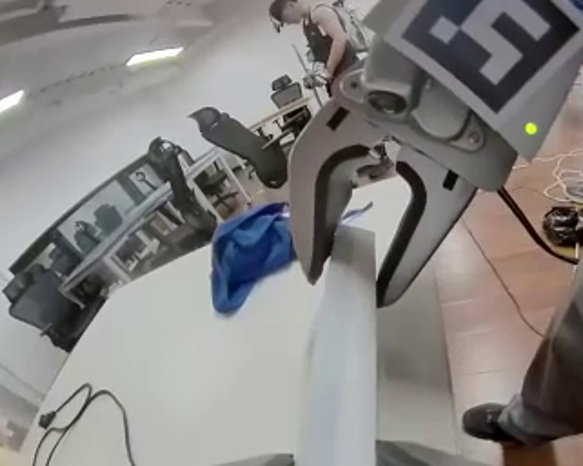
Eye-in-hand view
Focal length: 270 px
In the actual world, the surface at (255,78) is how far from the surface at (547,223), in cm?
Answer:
486.7 cm
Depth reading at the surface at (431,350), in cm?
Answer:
14.4 cm
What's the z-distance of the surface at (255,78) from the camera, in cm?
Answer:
470.2 cm
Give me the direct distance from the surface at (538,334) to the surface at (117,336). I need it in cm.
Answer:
123.9 cm
